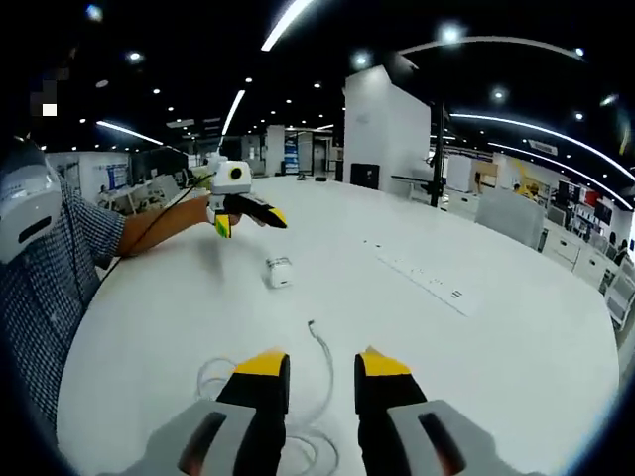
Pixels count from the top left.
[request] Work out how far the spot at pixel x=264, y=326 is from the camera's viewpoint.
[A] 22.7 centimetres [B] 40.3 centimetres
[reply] A
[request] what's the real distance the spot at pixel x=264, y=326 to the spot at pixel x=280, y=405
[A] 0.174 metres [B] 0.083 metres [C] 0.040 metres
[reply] A
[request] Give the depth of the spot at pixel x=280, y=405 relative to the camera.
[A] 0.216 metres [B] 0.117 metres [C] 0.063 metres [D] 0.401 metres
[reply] C
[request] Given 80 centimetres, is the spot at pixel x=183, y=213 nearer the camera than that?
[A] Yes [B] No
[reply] A
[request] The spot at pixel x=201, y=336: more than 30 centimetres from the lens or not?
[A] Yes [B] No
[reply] B
